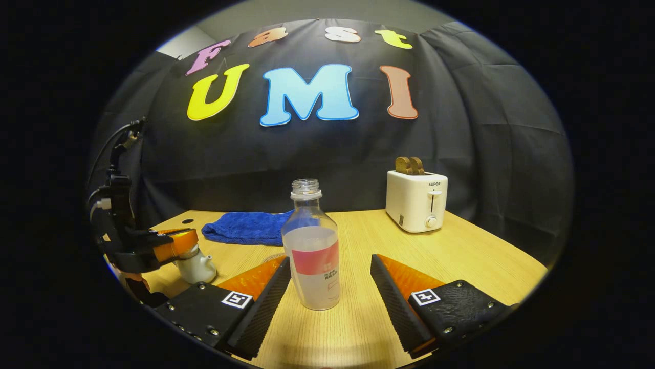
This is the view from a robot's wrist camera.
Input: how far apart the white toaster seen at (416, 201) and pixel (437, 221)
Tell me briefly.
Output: Close to 96 mm.
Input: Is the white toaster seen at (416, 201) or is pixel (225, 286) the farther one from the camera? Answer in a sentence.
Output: The farther one is the white toaster seen at (416, 201).
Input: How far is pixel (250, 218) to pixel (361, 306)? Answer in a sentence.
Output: My estimate is 414 mm.
